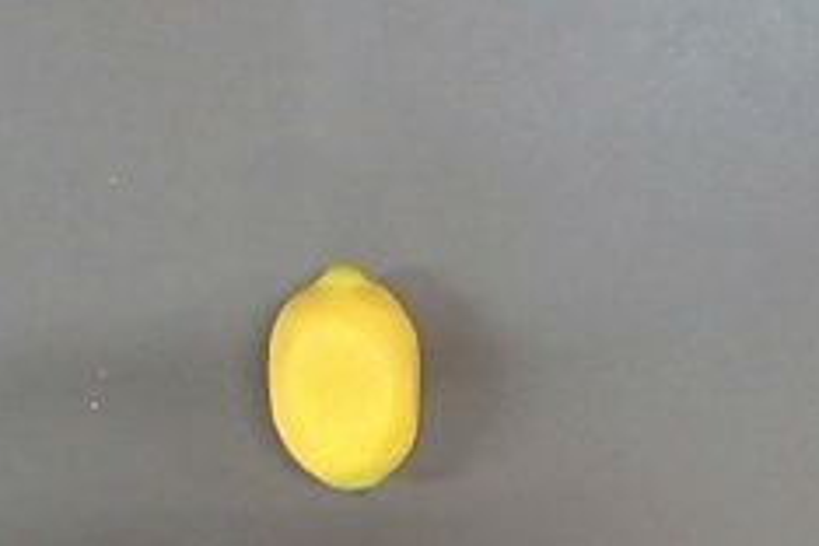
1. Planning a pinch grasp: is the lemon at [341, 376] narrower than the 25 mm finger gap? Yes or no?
no
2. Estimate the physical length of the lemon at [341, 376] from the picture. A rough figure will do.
92 mm
